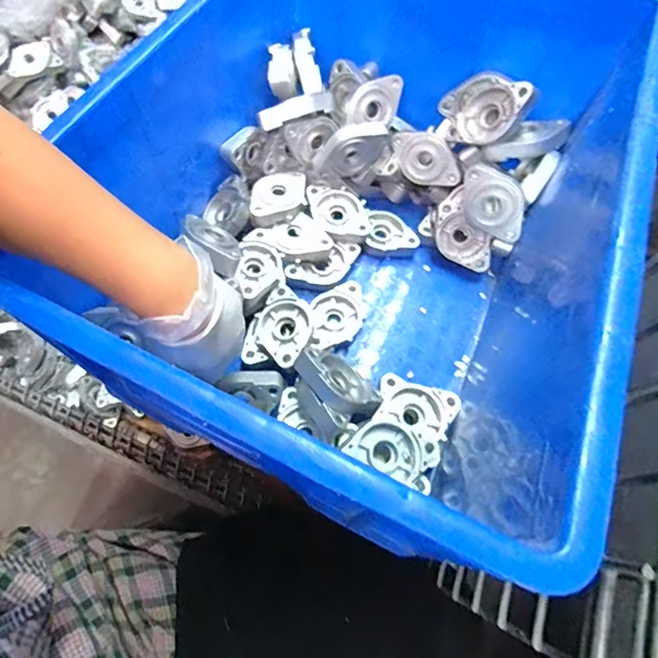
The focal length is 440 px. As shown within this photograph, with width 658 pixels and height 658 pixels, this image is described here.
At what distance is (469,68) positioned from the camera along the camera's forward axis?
1.786 ft

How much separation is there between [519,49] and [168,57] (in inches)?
15.72

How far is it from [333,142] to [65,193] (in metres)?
0.37

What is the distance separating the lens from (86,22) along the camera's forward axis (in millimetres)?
896

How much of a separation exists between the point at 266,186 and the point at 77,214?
1.114 feet

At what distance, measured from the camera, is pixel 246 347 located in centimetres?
52.8

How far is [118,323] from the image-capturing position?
0.945 feet

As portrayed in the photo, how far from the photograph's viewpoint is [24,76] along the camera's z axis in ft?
2.81

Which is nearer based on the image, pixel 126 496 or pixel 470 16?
pixel 470 16

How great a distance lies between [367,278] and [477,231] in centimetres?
15.3

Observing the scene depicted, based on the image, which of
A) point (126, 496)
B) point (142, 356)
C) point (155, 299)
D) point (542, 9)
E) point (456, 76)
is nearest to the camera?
point (142, 356)

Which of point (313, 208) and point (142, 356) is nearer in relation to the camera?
point (142, 356)

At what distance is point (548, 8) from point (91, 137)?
0.48 m

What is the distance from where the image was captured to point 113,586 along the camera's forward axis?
402mm

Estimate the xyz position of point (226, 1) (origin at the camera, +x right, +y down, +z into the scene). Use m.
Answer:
(-0.105, -0.336, 0.418)

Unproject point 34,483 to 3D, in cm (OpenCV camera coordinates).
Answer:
(-69.3, 36.1, 102.5)

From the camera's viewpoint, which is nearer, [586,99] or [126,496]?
[586,99]

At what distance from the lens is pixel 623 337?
26.2 centimetres

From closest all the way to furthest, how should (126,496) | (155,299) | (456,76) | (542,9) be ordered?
(155,299), (542,9), (456,76), (126,496)

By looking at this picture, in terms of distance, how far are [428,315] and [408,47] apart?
1.147 feet

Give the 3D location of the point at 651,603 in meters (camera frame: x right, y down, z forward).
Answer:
(0.143, 0.121, 0.226)

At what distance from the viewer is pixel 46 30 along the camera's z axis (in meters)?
0.86

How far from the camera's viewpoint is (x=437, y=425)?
1.612 ft
